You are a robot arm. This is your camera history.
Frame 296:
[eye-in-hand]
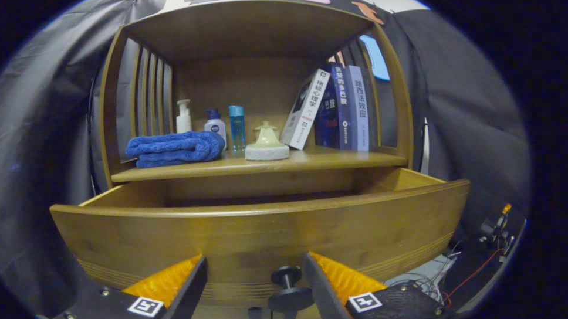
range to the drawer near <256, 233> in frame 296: 128 millimeters.
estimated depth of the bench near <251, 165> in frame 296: 267 millimeters.
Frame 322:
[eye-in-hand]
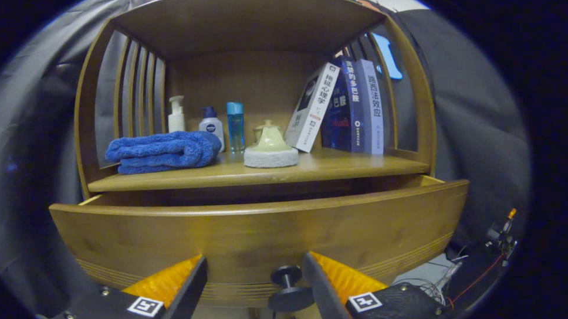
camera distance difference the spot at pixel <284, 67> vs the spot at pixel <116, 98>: 307 millimeters.
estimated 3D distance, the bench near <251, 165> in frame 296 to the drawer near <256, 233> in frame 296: 150 millimeters.
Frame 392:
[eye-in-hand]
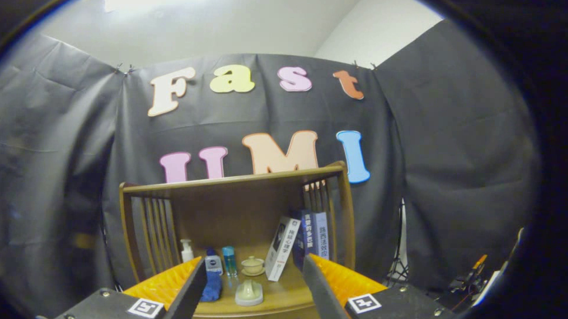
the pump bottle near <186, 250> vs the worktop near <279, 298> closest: The worktop.
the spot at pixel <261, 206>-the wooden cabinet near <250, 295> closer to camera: The wooden cabinet near <250, 295>.
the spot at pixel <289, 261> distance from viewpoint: 675 millimeters.
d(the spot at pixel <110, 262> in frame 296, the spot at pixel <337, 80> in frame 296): 585 millimeters.
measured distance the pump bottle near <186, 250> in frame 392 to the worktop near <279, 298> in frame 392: 382 millimeters.
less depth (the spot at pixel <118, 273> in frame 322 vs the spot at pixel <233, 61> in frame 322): The spot at pixel <118, 273> in frame 322.
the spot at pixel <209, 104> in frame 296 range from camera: 568 millimeters.
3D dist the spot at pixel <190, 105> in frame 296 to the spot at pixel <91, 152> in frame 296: 456 millimeters.
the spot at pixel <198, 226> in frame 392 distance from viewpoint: 647 millimeters.
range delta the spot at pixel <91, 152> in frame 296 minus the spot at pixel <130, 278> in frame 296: 340 millimeters.
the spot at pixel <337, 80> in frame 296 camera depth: 448 millimeters.
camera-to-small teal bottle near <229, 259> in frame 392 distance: 552 millimeters.
